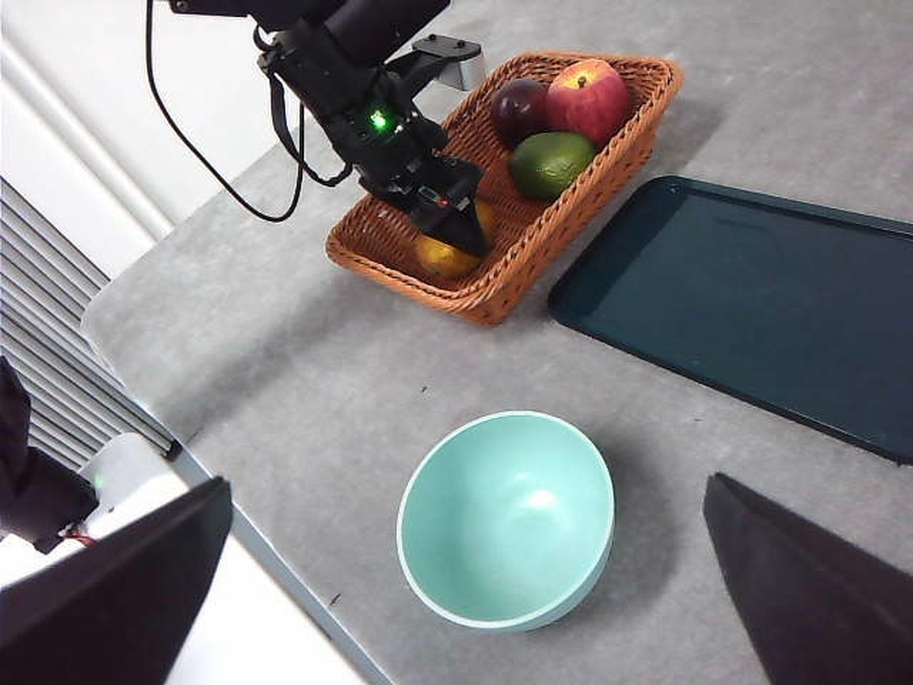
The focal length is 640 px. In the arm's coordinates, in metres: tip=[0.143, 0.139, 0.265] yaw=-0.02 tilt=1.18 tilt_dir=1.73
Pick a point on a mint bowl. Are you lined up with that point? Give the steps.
Mint bowl: at (505, 521)
Going straight down, the gripper lands: below the picture
Error right in the picture ≈ -0.072 m
Error up in the picture ≈ 0.128 m
Picture right, in the arm's axes = (cos(yaw), sin(yaw)) = (cos(-0.02), sin(-0.02)) = (1.000, -0.020)
Picture up, in the arm's axes = (-sin(yaw), cos(yaw)) = (0.020, 1.000)
Move = error right * picture right + error up * picture up = -0.072 * (1.000, -0.020) + 0.128 * (0.020, 1.000) = (-0.069, 0.129) m
Target = tip + move = (0.143, 0.139) + (-0.069, 0.129) = (0.074, 0.268) m
Distance to move = sqrt((-0.069)^2 + 0.129^2) = 0.146 m
Lined up (within 0.02 m)? 0.146 >= 0.02, so no
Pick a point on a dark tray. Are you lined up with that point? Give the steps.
Dark tray: at (756, 307)
Going straight down, the gripper lands: below the picture
Error right in the picture ≈ 0.106 m
Error up in the picture ≈ 0.245 m
Picture right, in the arm's axes = (cos(yaw), sin(yaw)) = (cos(-0.02), sin(-0.02)) = (1.000, -0.020)
Picture up, in the arm's axes = (-sin(yaw), cos(yaw)) = (0.020, 1.000)
Move = error right * picture right + error up * picture up = 0.106 * (1.000, -0.020) + 0.245 * (0.020, 1.000) = (0.111, 0.243) m
Target = tip + move = (0.143, 0.139) + (0.111, 0.243) = (0.254, 0.382) m
Distance to move = sqrt(0.111^2 + 0.243^2) = 0.267 m
Lined up (within 0.02 m)? 0.267 >= 0.02, so no
